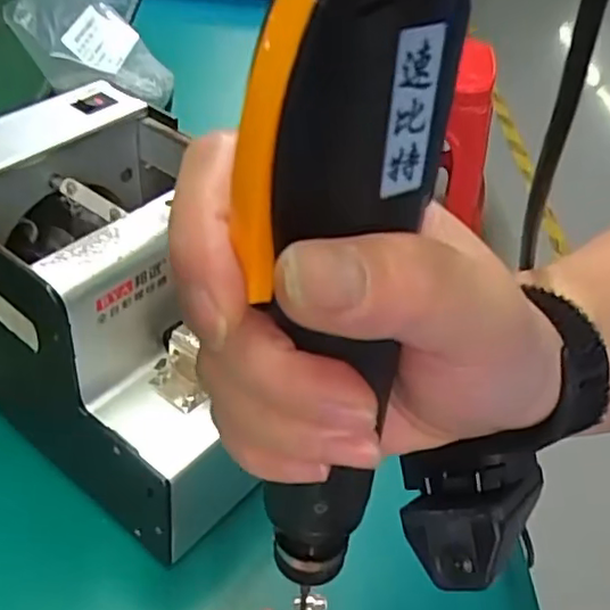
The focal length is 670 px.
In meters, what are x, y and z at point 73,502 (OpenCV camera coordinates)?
(-0.129, 0.110, 0.359)

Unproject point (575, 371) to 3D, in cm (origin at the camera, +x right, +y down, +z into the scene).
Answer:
(8.1, 2.1, 21.0)

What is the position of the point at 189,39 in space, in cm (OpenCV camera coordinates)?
(-14.7, -33.0, 86.3)

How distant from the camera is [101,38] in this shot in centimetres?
59.3

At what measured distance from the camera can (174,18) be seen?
2.792 ft

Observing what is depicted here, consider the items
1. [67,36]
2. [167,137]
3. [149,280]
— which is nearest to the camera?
[149,280]

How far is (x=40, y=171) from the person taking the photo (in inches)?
12.48

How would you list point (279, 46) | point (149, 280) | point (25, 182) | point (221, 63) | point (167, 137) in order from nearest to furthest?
point (279, 46) < point (149, 280) < point (25, 182) < point (167, 137) < point (221, 63)

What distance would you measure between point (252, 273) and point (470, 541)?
0.416 feet

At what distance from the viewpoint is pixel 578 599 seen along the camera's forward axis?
1.638 ft

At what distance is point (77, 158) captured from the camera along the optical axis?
1.084ft

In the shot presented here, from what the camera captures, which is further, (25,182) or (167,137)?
(167,137)

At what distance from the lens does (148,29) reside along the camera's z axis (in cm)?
85.1

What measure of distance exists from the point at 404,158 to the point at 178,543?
9.50 inches

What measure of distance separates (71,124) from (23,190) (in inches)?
1.63

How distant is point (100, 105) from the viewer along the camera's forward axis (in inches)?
13.54

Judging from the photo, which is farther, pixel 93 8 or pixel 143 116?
pixel 93 8

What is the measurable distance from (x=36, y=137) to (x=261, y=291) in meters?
0.220

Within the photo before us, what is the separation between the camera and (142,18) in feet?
2.764

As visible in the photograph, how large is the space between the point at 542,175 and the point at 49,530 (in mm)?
288

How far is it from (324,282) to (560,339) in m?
0.112

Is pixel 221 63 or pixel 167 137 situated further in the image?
pixel 221 63

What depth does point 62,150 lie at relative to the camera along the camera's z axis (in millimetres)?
318
